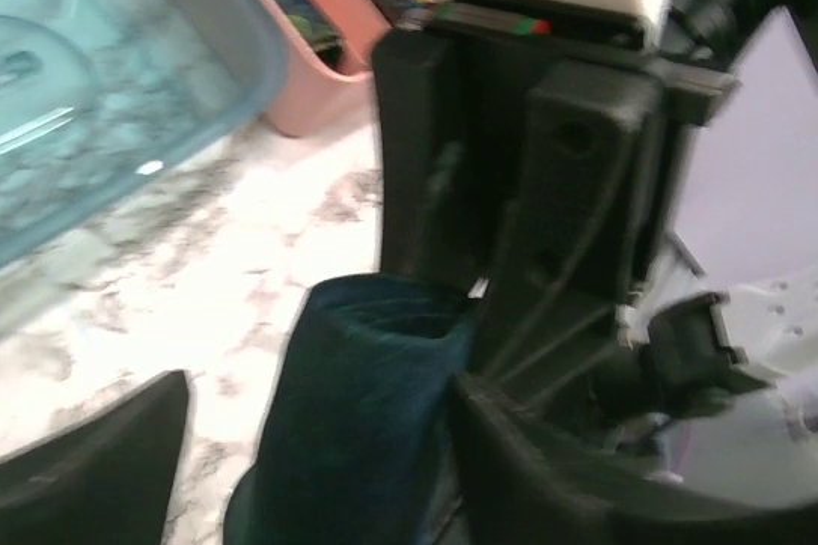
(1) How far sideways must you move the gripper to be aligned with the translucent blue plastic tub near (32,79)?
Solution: 19.4 centimeters to the left.
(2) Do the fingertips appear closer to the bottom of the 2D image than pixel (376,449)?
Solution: No.
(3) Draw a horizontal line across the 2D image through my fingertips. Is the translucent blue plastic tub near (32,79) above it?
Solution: Yes.
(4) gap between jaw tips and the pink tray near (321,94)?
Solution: 32.7 centimeters in a straight line.
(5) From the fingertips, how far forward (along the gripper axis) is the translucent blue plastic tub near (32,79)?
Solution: About 27.9 centimeters.
